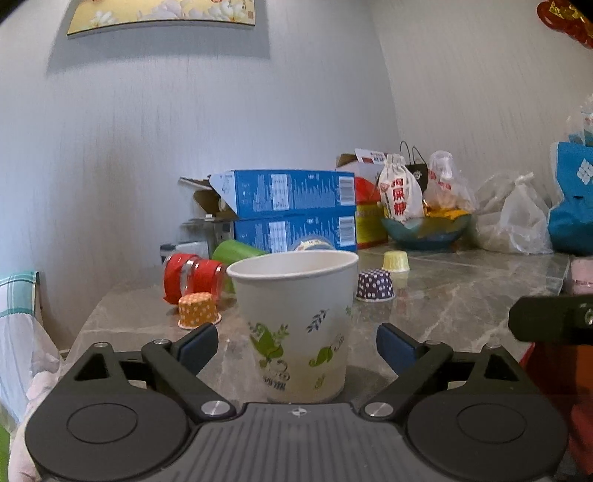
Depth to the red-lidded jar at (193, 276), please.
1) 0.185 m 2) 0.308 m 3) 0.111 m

2) 0.308 m

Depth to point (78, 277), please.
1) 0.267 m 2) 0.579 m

2) 0.579 m

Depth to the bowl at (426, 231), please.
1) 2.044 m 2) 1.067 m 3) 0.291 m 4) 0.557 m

4) 0.557 m

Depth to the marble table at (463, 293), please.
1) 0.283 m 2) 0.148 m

1) 0.283 m

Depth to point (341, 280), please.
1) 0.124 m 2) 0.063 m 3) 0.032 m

1) 0.124 m

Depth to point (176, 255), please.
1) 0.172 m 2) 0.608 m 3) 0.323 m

3) 0.323 m

